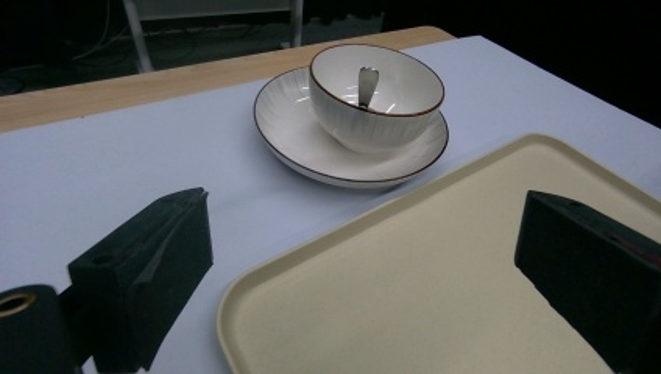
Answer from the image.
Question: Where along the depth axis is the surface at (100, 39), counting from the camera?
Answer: 167.9 centimeters

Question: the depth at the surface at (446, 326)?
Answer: 21.4 centimeters

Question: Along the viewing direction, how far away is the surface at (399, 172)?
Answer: 29.4 centimeters

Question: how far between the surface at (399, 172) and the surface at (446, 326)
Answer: 13.0 centimeters

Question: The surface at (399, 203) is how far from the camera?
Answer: 26.9 centimeters

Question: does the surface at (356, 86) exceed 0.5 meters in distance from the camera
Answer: No

